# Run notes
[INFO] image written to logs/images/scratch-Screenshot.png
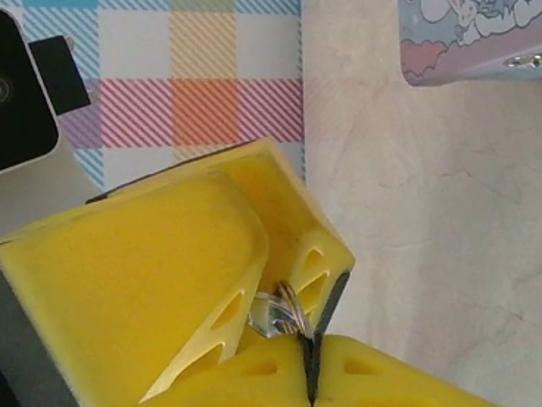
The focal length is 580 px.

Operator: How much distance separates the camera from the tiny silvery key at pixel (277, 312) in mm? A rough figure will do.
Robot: About 99 mm
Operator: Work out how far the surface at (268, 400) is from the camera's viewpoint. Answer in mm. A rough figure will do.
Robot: About 74 mm
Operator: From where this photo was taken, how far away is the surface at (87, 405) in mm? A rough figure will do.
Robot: About 82 mm
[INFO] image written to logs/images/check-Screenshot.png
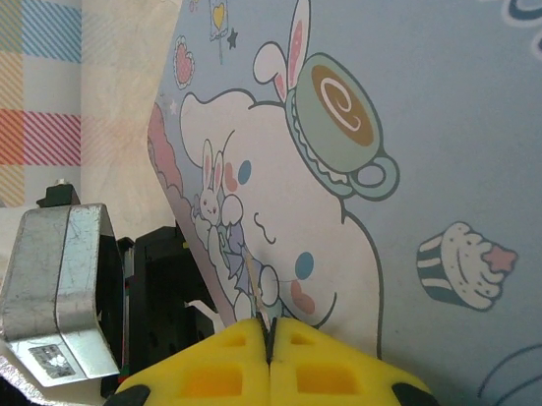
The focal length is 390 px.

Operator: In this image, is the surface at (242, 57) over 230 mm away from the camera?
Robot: No
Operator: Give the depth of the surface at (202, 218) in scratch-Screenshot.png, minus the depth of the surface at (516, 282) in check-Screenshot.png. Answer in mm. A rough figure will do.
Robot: 28 mm
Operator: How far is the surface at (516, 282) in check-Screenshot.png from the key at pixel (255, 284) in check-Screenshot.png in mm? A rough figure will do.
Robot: About 73 mm
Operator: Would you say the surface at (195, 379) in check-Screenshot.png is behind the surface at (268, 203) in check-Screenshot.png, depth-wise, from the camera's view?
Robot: No
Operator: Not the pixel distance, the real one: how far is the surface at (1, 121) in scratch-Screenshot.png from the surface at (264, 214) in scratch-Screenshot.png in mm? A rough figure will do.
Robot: About 91 mm
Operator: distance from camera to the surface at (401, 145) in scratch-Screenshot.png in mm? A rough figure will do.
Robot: About 471 mm
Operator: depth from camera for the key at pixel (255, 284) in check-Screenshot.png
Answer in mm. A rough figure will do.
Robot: About 118 mm
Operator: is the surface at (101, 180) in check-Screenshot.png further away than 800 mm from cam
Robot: No
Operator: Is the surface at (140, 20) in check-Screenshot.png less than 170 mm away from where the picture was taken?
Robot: No
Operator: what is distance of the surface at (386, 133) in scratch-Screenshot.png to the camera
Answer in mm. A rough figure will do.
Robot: About 498 mm
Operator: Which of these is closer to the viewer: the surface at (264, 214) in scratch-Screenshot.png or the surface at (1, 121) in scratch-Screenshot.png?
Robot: The surface at (264, 214) in scratch-Screenshot.png
